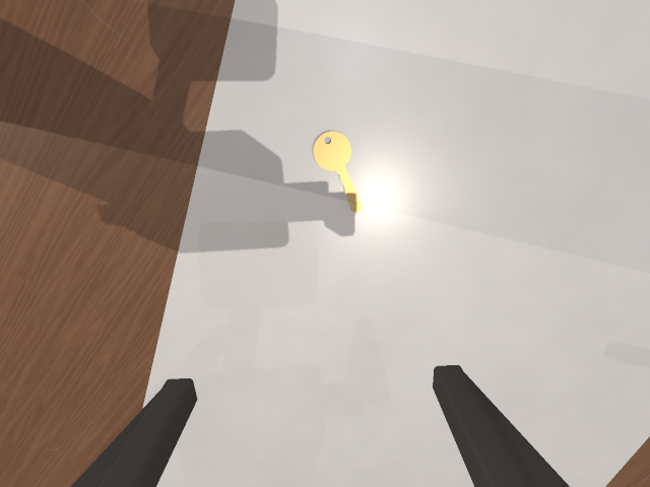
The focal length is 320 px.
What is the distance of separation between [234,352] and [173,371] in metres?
0.048

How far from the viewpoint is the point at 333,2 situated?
0.162m

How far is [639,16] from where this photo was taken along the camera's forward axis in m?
0.167

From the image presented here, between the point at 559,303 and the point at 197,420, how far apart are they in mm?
282

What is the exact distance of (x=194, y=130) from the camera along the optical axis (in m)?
0.181

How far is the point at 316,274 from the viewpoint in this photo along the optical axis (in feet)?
0.691

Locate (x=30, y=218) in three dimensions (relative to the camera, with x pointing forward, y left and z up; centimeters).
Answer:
(19.6, 17.8, 1.5)

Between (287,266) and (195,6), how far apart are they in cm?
14.9

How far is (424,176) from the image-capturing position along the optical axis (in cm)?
19.1

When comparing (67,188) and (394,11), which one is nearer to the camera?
(394,11)

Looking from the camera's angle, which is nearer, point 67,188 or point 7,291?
point 67,188

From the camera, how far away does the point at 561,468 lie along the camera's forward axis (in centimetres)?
27.5

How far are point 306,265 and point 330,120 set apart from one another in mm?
90

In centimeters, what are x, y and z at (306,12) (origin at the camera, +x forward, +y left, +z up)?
(16.3, 0.9, 11.9)

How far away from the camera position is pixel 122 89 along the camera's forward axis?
6.85 inches

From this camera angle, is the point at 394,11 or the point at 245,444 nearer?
the point at 394,11

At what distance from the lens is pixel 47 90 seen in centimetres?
17.3
